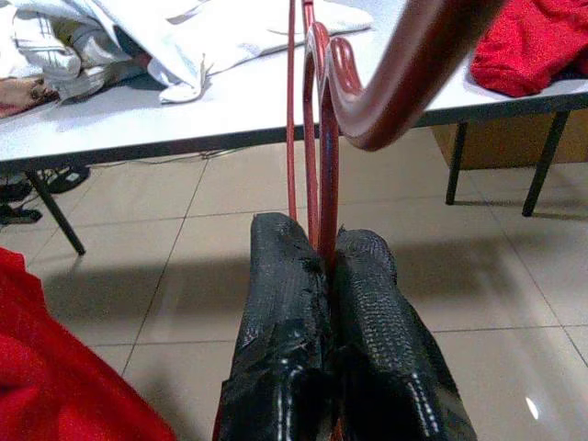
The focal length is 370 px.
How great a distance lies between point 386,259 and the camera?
3.19 inches

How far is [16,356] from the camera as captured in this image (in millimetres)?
239

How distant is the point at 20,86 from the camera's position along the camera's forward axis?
0.483m

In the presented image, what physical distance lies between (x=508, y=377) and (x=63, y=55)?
1034 mm

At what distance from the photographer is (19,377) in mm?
239

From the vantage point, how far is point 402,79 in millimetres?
48

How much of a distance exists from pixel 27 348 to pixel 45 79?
356 mm

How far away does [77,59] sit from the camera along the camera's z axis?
45.6cm

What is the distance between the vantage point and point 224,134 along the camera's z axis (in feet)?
1.192

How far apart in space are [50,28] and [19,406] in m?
0.400

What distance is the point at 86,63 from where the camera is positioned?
1.576ft

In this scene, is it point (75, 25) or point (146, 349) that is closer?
point (75, 25)

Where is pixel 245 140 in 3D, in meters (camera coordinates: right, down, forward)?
(-0.046, -0.073, 0.366)

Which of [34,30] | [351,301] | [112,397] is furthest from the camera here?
[34,30]

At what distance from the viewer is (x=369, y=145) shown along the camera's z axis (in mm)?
58

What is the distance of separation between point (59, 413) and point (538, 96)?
46.6 centimetres

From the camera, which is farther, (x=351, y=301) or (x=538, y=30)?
(x=538, y=30)

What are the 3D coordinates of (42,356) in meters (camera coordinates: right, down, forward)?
(-0.176, 0.100, 0.265)

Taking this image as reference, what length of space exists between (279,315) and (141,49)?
471mm

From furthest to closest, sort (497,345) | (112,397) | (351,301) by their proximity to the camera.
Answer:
(497,345)
(112,397)
(351,301)

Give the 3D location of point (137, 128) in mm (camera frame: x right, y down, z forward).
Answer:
(-166, -92, 402)

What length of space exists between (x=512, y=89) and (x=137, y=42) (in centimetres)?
40.0

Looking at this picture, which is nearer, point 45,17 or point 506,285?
point 45,17
